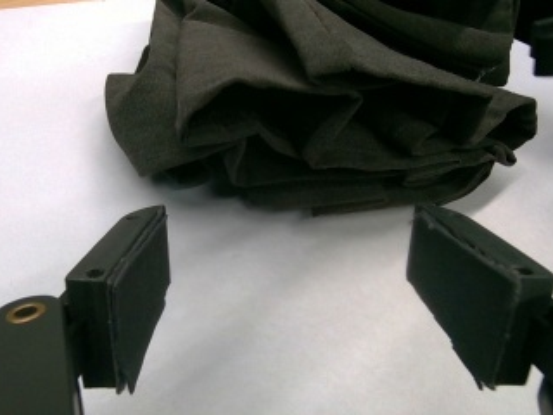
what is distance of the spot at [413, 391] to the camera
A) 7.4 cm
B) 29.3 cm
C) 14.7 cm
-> C
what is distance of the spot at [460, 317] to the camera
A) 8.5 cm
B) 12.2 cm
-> A
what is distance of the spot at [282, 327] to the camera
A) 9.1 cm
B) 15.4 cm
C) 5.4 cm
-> B
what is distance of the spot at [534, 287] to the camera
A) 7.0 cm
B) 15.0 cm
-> A
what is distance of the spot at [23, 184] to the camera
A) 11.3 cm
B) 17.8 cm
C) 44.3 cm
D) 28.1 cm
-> B
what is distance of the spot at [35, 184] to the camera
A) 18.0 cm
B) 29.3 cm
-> A
